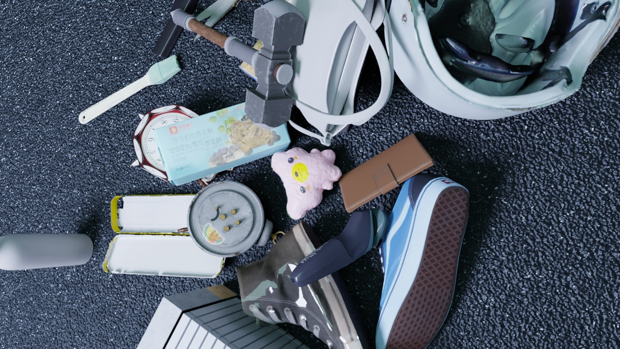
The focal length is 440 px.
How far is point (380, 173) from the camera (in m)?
0.569
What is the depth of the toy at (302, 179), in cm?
61.3
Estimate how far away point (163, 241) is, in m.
0.664
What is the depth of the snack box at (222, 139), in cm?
62.1
